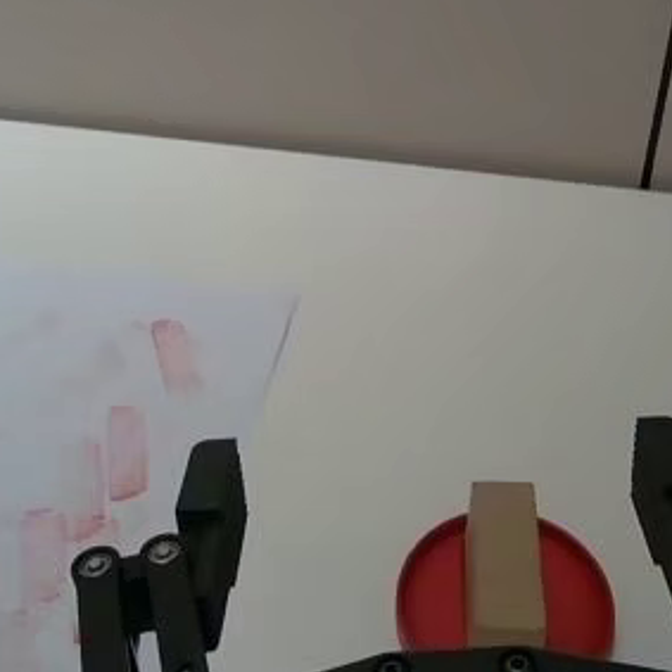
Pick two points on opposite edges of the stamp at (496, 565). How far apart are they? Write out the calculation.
Physical span ≈ 1.9 cm
Edges: (468, 565), (540, 565)
Apparent span = 540 - 468 = 72 px
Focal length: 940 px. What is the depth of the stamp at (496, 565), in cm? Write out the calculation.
Distance = focal length × physical span / apparent span = 940 × 1.9 / 72 = 24.8 cm
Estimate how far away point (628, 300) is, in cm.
39.2
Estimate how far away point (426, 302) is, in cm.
38.8
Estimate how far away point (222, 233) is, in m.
0.420
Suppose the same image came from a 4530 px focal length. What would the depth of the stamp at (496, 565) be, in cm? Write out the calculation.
Distance = focal length × physical span / apparent span = 4530 × 1.9 / 72 = 119.5 cm
